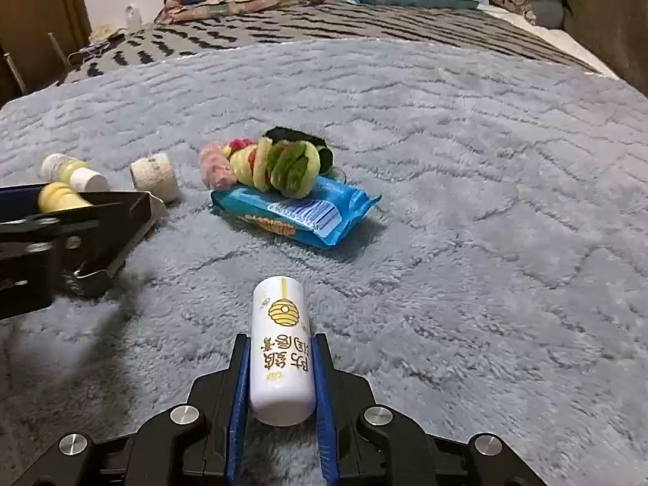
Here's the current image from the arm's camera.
Can you estimate how wide the white tube located at (283, 352) actually is?
Answer:
Approximately 1.8 cm
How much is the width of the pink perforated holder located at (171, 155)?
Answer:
I don't see the pink perforated holder anywhere in the frame.
